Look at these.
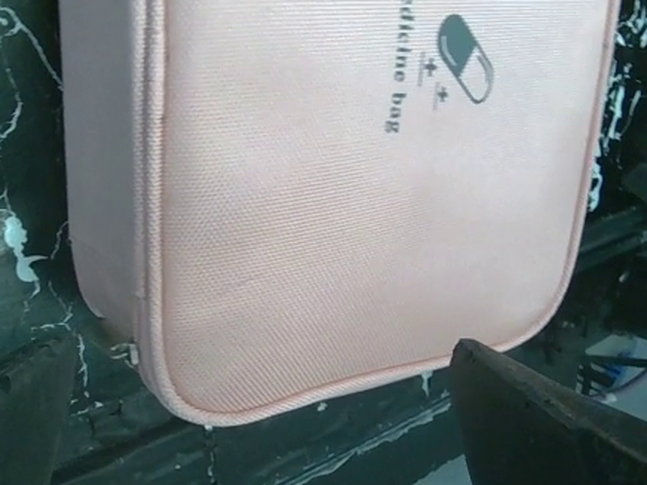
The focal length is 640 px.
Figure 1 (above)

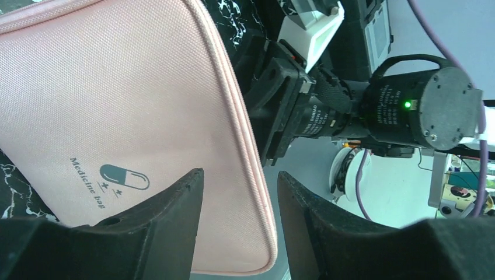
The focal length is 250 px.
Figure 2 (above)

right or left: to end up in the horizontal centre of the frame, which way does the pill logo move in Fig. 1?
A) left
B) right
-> A) left
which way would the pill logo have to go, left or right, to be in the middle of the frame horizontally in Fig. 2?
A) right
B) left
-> A) right
